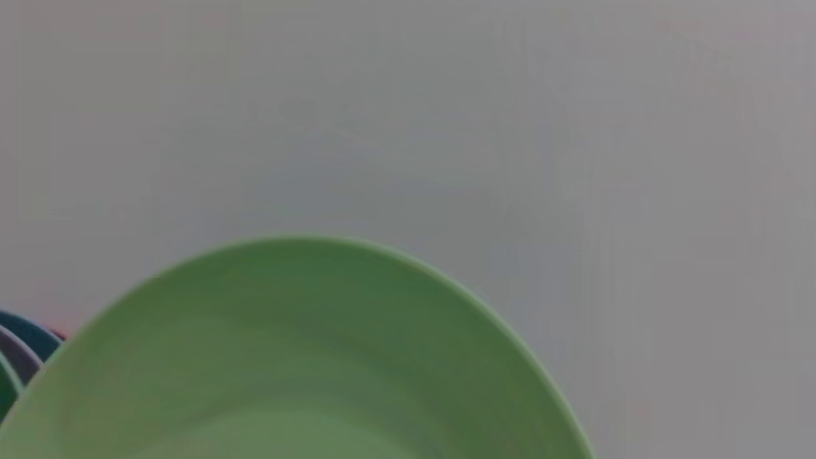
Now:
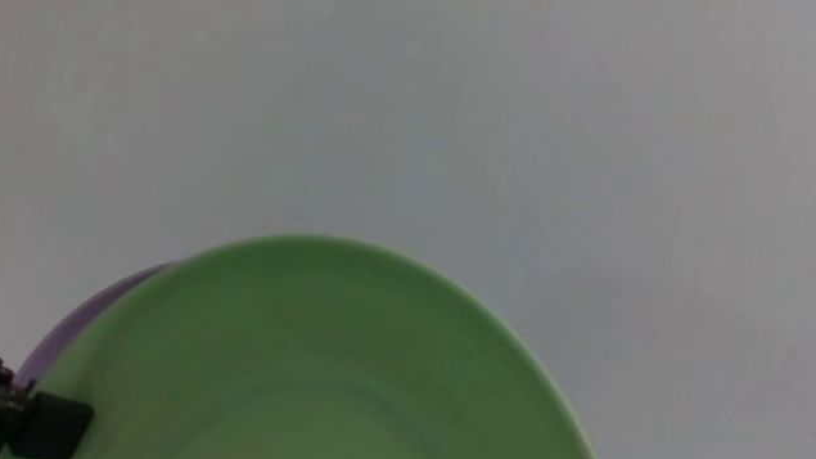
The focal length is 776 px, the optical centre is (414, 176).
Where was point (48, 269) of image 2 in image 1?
out of view
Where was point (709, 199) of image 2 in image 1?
[377, 58]
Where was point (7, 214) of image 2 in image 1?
out of view
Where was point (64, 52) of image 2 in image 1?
out of view
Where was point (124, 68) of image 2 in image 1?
out of view
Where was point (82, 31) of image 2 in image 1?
out of view
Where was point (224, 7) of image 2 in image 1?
out of view
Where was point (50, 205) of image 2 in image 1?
out of view
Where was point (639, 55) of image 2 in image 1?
out of view
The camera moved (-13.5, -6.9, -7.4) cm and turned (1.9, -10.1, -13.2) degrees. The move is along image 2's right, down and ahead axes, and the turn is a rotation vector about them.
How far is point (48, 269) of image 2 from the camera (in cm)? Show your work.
Same point in image 1: out of view, so can't triangulate
Estimated depth ≈ 62.7 cm
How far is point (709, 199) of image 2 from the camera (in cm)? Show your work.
Same point in image 1: (377, 58)
Lens distortion: small
With the camera's turn undone = (377, 58) rotated by (-1.9, 10.1, 13.2) degrees = (538, 93)
Disparity in x = 538 - 709 = -171 px
Pixels from centre = 538 - 414 = 124 px
Depth = (focal length × move right - pixels from centre × move ahead) / disparity = (776 × (-13.5) - 124 × (-7.4)) / (-171) = (-10476 - (-917.6)) / (-171) = -9558.4 / (-171) = 55.9 cm
